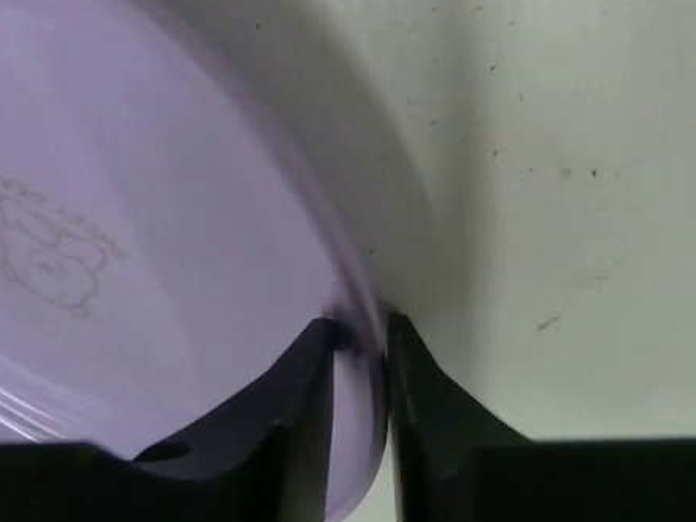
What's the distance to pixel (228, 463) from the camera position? About 6.8 centimetres
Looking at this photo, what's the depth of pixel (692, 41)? About 9.4 centimetres
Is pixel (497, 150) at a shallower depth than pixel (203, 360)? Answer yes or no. Yes
